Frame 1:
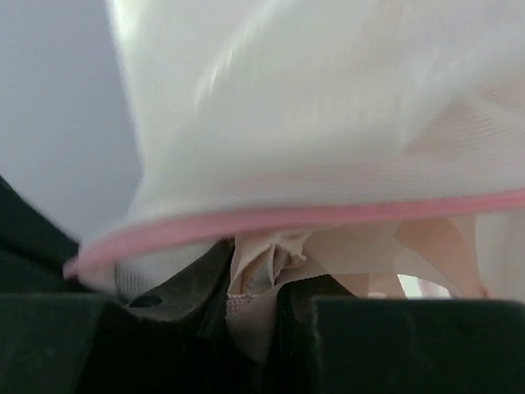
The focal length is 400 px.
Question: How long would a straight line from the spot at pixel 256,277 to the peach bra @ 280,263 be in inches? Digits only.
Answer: 0.3

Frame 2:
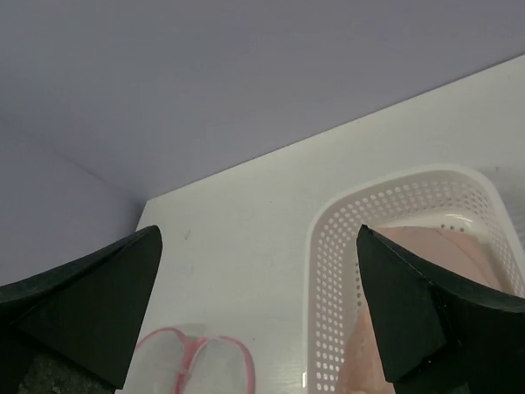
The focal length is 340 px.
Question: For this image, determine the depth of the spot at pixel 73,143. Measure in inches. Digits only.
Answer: 34.7

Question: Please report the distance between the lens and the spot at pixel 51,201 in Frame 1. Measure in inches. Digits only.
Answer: 21.2

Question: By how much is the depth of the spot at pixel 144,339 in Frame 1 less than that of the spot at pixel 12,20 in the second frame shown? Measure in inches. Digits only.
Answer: 22.5

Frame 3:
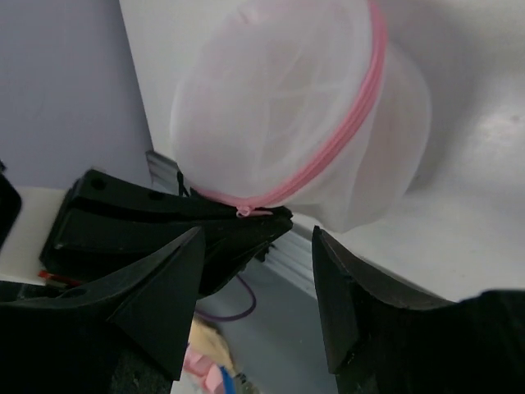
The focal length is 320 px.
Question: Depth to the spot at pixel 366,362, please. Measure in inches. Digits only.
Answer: 2.6

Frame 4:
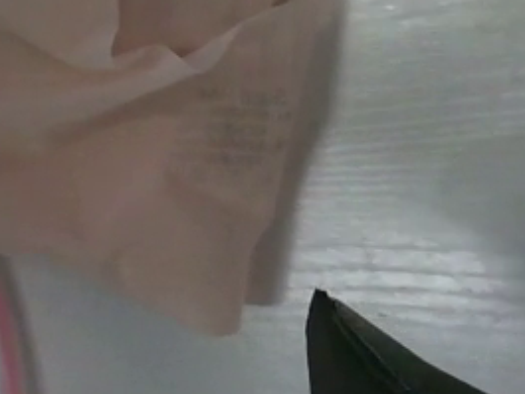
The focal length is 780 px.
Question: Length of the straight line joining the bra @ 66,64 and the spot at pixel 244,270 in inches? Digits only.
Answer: 2.7

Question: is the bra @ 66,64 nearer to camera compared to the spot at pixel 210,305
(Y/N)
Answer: Y

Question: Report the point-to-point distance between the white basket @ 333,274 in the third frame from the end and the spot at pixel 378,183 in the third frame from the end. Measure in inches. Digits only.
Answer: 5.7

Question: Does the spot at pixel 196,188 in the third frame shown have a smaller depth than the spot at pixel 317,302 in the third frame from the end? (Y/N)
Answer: Y

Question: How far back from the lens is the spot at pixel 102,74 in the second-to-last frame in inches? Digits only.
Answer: 24.0

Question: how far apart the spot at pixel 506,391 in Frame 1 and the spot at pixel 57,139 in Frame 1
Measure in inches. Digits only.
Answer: 23.1

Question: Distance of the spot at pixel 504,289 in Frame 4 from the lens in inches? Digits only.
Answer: 7.1

